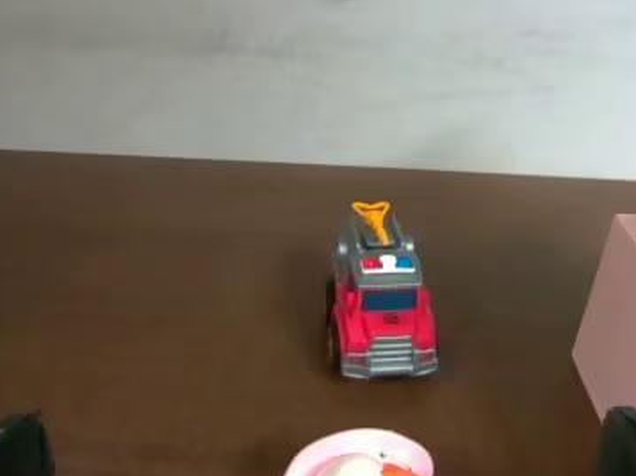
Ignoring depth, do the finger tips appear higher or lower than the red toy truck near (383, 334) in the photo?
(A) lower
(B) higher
A
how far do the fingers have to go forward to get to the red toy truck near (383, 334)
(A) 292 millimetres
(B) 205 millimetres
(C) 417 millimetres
B
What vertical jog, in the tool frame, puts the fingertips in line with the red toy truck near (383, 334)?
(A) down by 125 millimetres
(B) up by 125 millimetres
A
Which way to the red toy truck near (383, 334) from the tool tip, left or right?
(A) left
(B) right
B
